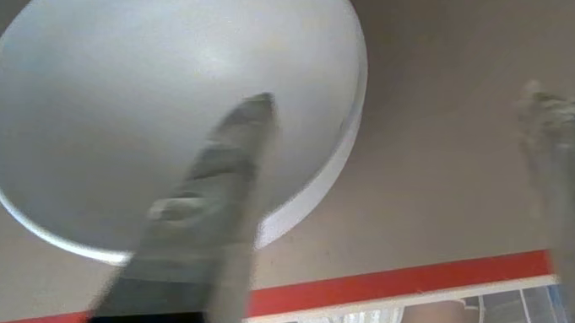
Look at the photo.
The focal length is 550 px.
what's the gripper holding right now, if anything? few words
Nothing between the fingers
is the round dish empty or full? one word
Empty
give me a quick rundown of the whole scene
A round, pale grey-white dish sits on a plain greyish-brown surface with a red strip along its edge. Two blurry grey gripper fingers reach in, spread apart, with the left one over the dish. Past the edge at the bottom there's a sliver of background with something white and ribbed and a tile-like grid.
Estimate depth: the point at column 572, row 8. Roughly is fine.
23 cm
